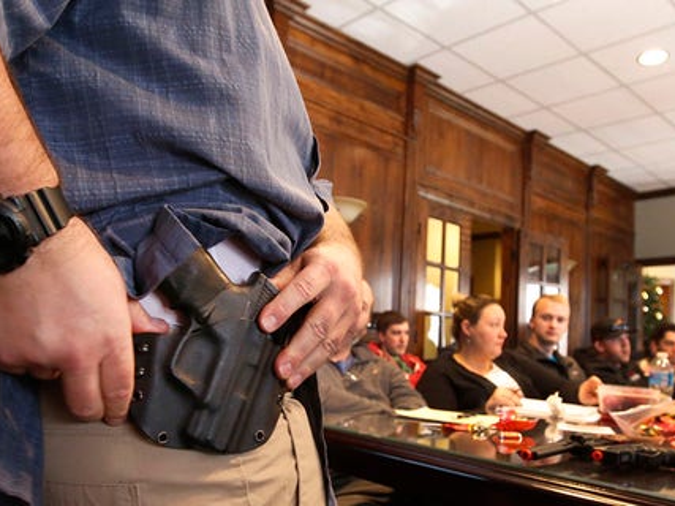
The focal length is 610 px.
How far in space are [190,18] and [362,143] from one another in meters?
3.69

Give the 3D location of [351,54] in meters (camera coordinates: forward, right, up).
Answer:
(4.09, 0.09, 1.32)

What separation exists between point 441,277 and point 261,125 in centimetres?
437

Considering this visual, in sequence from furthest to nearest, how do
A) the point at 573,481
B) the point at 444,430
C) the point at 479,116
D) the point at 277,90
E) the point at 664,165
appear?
the point at 664,165 → the point at 479,116 → the point at 444,430 → the point at 573,481 → the point at 277,90

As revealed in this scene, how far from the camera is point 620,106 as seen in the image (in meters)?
5.11

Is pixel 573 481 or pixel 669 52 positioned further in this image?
pixel 669 52

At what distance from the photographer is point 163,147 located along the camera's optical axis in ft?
1.73

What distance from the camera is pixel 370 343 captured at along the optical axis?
3829 millimetres

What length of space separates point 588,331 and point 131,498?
22.2 ft

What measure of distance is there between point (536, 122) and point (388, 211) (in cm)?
195

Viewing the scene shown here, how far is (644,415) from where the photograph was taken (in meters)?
1.56

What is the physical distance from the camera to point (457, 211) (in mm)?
5034

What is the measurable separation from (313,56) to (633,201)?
554cm

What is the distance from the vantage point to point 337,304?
610mm

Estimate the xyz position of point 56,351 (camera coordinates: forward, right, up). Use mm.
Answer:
(418, -198, -69)

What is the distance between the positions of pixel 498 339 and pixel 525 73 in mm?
2279

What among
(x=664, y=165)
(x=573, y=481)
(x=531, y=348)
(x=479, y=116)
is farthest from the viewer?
(x=664, y=165)

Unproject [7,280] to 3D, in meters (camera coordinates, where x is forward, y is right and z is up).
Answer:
(0.41, -0.23, -0.02)

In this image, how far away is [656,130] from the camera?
18.5ft

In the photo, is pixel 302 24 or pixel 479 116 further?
pixel 479 116

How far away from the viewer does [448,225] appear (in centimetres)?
494

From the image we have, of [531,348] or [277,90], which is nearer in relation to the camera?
[277,90]

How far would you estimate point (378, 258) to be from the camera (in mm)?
4264
